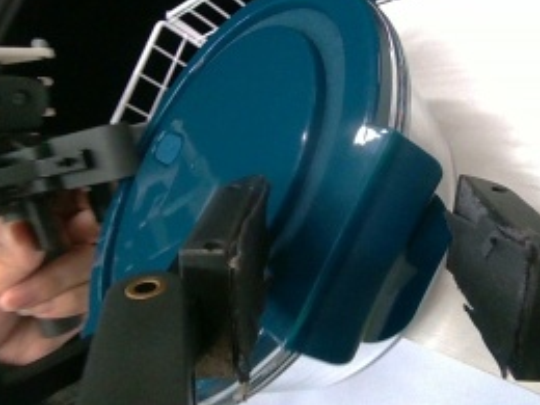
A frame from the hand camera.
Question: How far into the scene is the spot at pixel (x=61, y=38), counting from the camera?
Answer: approx. 42.6 inches

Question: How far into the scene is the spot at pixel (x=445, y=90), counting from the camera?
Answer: approx. 16.7 inches

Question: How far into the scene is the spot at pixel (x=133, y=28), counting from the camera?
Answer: approx. 45.6 inches

